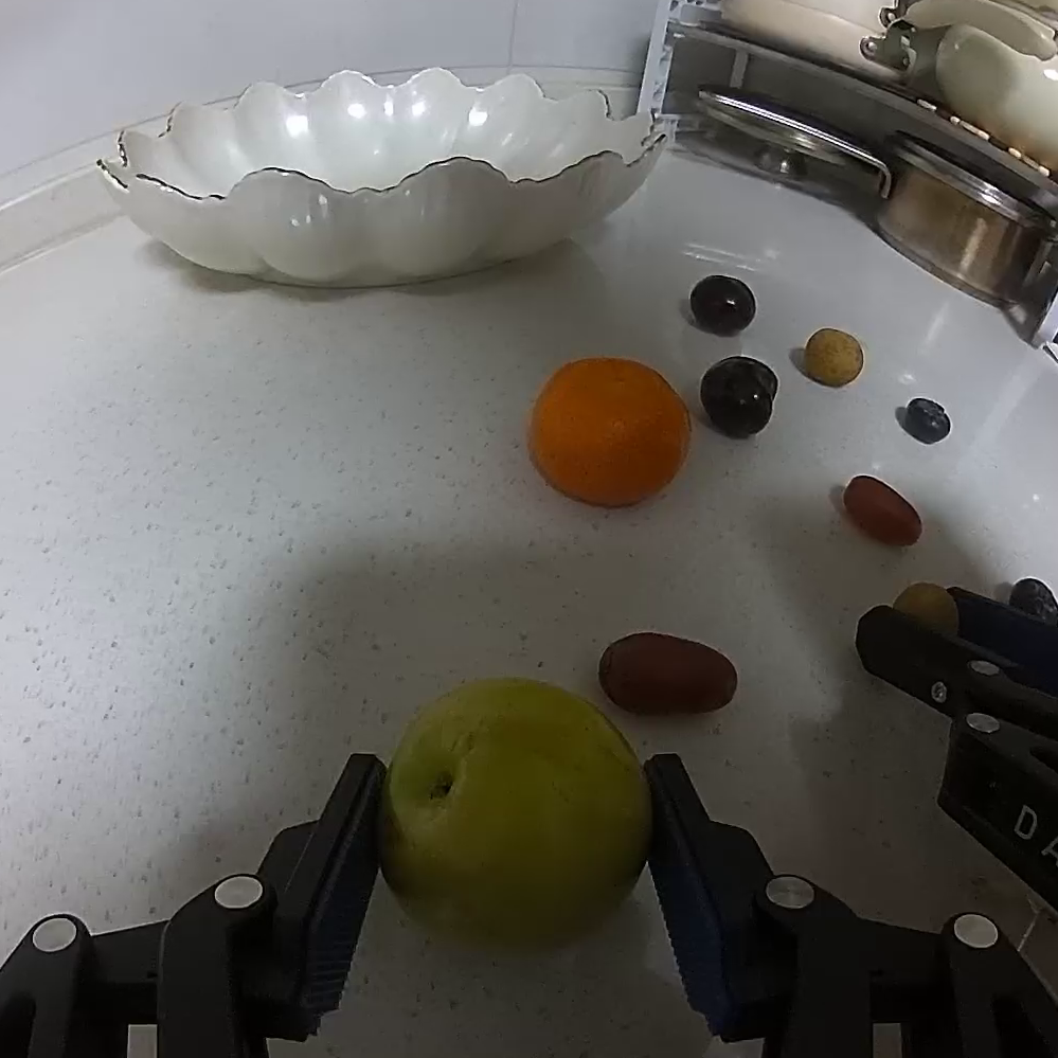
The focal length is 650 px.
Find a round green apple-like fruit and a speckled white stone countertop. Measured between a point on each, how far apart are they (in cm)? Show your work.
Round green apple-like fruit: at (514, 811), depth ≈ 8.8 cm
Speckled white stone countertop: at (95, 573), depth ≈ 15.9 cm
Difference across the image ≈ 12.5 cm
Depth difference = 15.9 - 8.8 = 7.1 cm
Total distance = sqrt(difference across the image^2 + depth difference^2) = sqrt(12.5^2 + 7.1^2) = 14.4 cm
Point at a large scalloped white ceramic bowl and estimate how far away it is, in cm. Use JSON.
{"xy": [371, 168], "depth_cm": 34.4}
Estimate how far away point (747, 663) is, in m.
0.161
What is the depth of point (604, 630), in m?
0.163
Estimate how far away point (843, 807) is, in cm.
13.9
